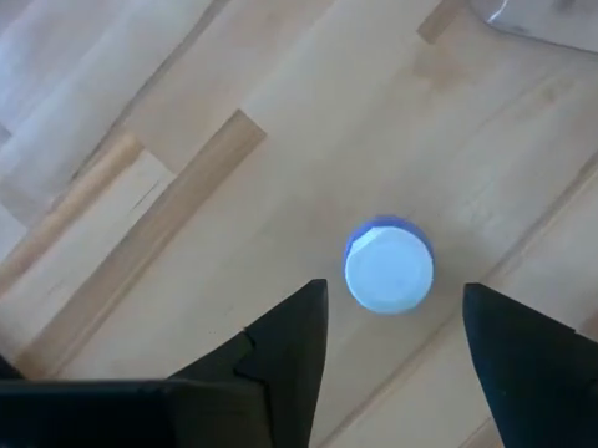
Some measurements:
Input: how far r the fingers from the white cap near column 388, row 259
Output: 17 millimeters
